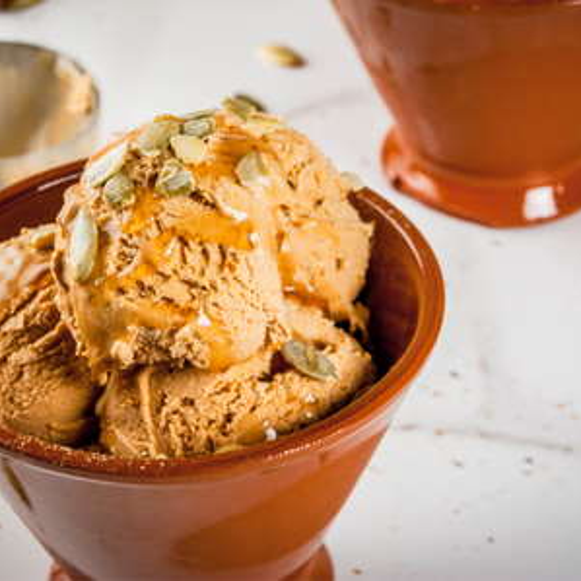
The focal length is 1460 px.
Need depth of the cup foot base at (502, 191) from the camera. 36.8cm
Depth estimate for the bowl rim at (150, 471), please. 21.4cm
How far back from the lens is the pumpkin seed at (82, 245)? 22.7cm
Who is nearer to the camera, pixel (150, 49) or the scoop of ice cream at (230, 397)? The scoop of ice cream at (230, 397)
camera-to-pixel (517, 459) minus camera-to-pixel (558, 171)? -7.0cm
